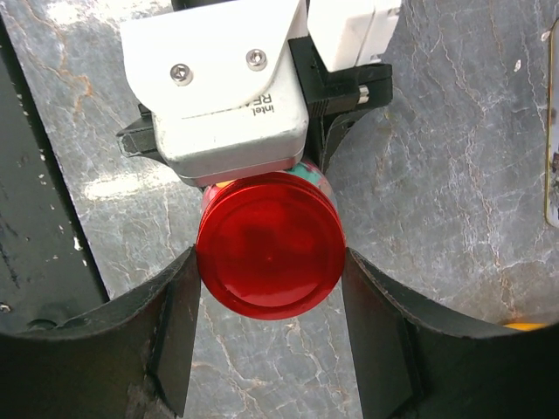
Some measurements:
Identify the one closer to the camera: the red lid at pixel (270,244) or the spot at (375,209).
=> the red lid at pixel (270,244)
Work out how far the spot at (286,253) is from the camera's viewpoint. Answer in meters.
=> 0.145 meters
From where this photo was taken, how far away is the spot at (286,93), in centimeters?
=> 9.1 centimeters
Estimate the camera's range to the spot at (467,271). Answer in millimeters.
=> 305 millimeters
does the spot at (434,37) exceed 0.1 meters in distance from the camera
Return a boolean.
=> true
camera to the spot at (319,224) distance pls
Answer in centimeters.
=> 14.1 centimeters
